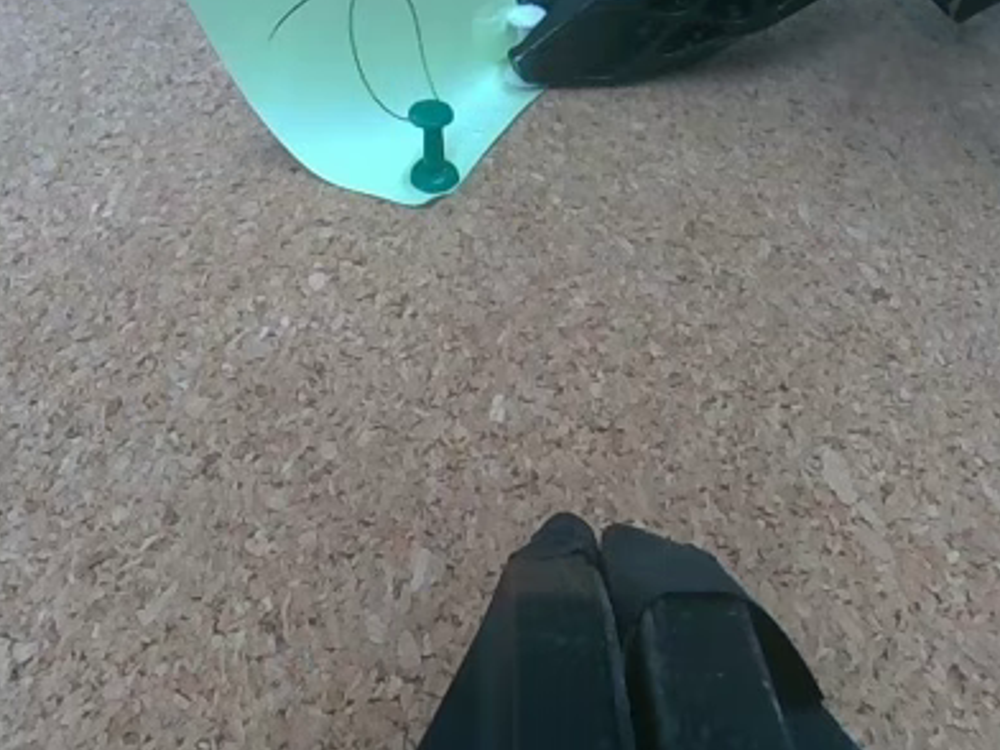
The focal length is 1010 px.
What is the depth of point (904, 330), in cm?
13.6
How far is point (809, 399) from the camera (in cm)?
12.7
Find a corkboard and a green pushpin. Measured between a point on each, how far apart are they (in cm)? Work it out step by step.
Corkboard: at (131, 450), depth: about 12.2 cm
Green pushpin: at (437, 174), depth: about 15.9 cm
Gap in the image plane: about 5.6 cm
Depth gap = 15.9 - 12.2 = 3.7 cm
Distance = sqrt(gap in the image plane^2 + depth gap^2) = sqrt(5.6^2 + 3.7^2) = 6.7 cm
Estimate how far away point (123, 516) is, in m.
0.116
